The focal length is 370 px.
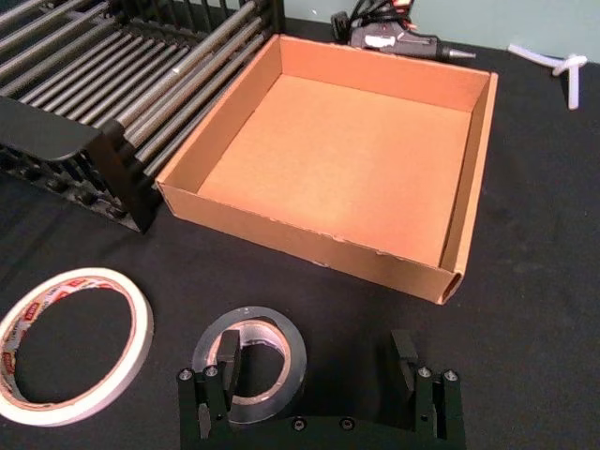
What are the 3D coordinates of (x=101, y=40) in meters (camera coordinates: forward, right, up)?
(0.411, -0.226, 0.214)

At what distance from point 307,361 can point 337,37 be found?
35.5cm

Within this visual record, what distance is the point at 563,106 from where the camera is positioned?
0.331m

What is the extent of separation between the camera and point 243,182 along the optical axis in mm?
294

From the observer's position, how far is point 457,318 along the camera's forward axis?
0.223 m

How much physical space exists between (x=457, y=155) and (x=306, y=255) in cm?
15.7

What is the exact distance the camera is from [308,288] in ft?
0.782

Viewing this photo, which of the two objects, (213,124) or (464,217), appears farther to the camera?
(213,124)

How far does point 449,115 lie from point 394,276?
0.608 ft

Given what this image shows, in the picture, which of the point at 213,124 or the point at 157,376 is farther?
the point at 213,124

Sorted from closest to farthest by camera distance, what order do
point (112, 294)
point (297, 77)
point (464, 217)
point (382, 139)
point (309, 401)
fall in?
point (309, 401) → point (464, 217) → point (112, 294) → point (382, 139) → point (297, 77)

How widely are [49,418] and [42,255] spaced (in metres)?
0.121

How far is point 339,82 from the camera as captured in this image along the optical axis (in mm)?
358

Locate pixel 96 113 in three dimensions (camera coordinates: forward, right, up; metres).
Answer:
(0.335, -0.189, 0.107)

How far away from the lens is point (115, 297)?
0.240 meters

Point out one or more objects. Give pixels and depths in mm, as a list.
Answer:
- black box (37, 131): 206 mm
- silver tape (282, 338): 206 mm
- brown box (309, 246): 234 mm
- white tape (132, 310): 223 mm

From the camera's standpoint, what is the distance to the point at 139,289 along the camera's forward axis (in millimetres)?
233

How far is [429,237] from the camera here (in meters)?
0.255
